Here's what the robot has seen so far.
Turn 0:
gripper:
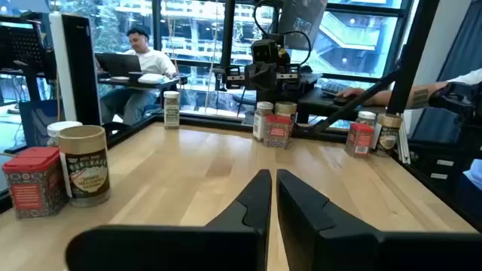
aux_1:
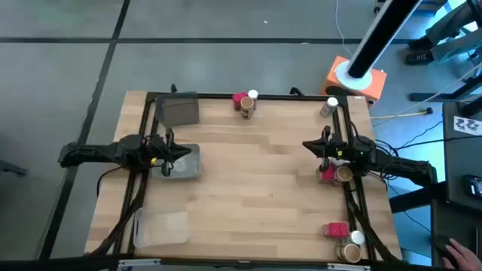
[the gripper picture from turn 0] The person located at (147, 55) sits 254.0 cm from the camera.
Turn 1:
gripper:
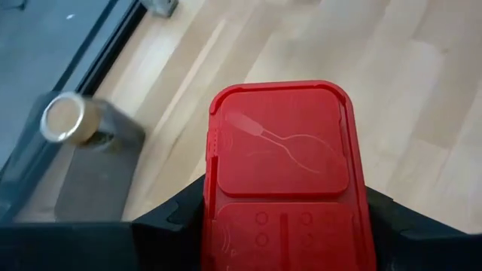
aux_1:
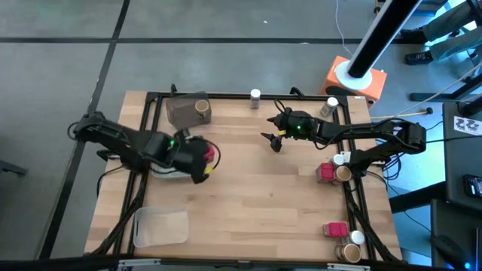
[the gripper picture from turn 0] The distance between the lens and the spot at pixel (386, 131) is 64.8 cm.
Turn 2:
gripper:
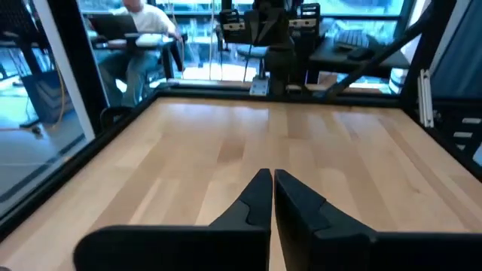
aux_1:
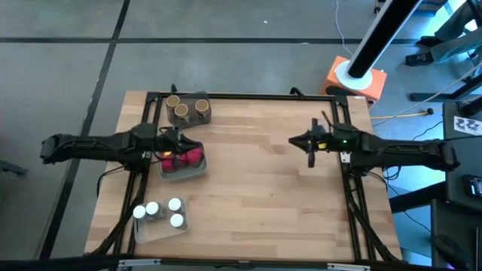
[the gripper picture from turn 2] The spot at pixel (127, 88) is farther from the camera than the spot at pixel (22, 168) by 44.4 cm.
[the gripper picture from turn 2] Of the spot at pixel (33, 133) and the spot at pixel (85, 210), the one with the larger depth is the spot at pixel (33, 133).
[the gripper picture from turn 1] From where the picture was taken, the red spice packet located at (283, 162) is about 7.1 cm away.
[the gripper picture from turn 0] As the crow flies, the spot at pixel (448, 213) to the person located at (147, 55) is 270.5 cm.
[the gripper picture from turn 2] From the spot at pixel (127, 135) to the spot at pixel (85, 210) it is 22.2 cm.
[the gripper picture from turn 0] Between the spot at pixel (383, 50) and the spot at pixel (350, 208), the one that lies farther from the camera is the spot at pixel (383, 50).
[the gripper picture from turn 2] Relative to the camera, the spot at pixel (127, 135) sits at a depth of 55.3 cm.
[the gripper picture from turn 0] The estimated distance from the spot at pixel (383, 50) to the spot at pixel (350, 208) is 340.7 cm.
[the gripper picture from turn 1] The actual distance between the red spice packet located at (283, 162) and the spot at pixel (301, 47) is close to 33.4 cm.
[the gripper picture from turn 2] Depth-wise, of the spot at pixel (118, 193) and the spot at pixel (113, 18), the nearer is the spot at pixel (118, 193).
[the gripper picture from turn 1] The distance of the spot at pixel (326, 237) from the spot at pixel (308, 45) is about 34.9 cm.
